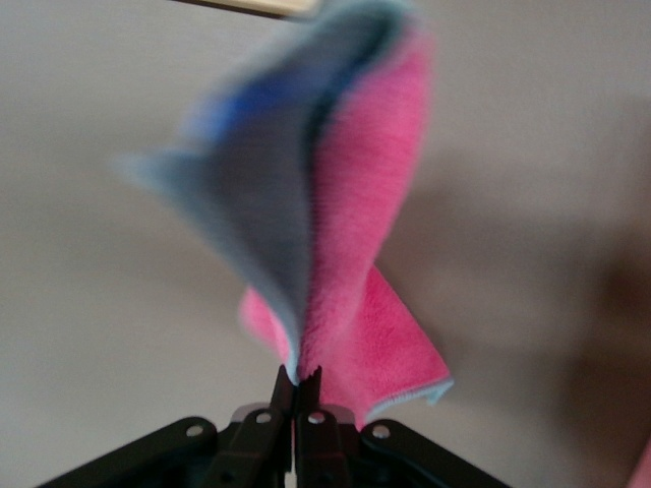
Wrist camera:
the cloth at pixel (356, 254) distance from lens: 6.5 in
